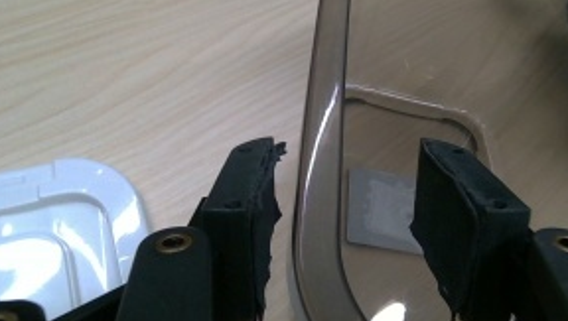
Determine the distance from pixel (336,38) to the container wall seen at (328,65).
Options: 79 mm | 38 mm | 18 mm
18 mm
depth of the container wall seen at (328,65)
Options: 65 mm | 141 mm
141 mm
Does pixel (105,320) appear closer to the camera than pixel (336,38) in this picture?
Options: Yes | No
Yes
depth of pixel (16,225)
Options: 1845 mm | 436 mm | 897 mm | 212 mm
212 mm
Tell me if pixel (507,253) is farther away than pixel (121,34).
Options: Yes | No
No
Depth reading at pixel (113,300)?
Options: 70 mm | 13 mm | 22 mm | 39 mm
70 mm
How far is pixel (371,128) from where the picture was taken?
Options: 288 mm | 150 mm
288 mm
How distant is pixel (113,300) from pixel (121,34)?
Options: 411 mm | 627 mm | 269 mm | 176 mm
269 mm
